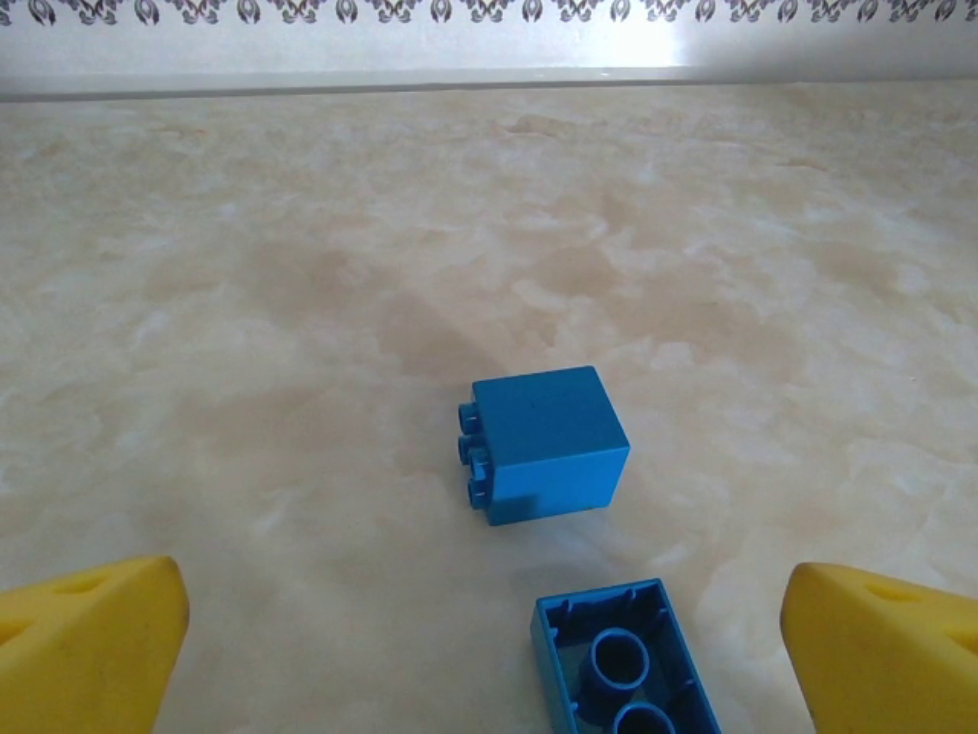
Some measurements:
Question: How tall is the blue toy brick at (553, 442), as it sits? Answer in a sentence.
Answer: In this pose, the height of the blue toy brick at (553, 442) is 3.2 cm.

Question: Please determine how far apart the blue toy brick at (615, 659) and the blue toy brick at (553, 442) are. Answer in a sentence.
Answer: The direct distance between the blue toy brick at (615, 659) and the blue toy brick at (553, 442) works out to 5.5 cm.

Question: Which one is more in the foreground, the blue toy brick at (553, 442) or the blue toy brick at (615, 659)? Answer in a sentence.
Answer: Between the blue toy brick at (553, 442) and the blue toy brick at (615, 659), the lens is nearest to the blue toy brick at (615, 659).

